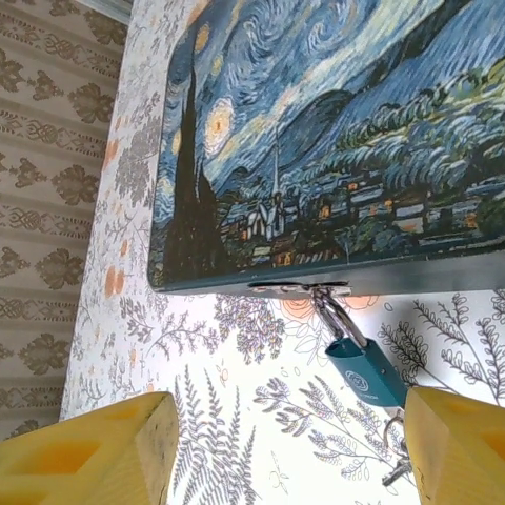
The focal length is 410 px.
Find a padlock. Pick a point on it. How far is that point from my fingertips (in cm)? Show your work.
Where the fingertips would meet: pixel (291, 408), depth: about 9.3 cm
Padlock: pixel (363, 365), depth: about 14.3 cm
Forward = object depth - fingertip depth = 14.3 - 9.3 = 5.0 cm
Right of the fingertips: about 2.6 cm
Down from the fingertips: about 0.4 cm
Total distance = sqrt(forward^2 + right^2 + down^2) = sqrt(5.0^2 + 2.6^2 + 0.4^2) = 5.6 cm
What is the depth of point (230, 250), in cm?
13.4
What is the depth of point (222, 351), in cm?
27.1
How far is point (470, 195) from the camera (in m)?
0.07
